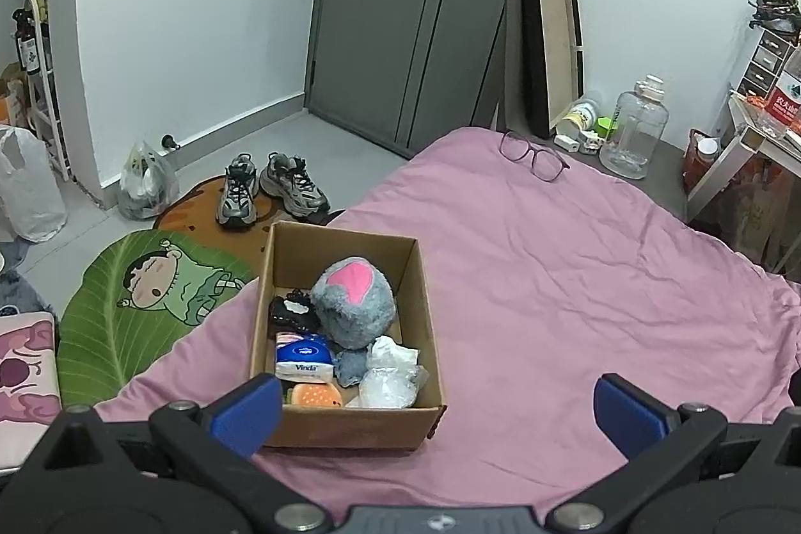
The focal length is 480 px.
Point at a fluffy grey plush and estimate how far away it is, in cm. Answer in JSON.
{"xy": [354, 300], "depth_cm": 44.2}
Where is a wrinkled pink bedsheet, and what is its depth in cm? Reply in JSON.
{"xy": [563, 283], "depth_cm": 63.3}
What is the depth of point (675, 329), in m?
0.601
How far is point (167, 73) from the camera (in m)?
1.164
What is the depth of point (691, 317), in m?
0.627
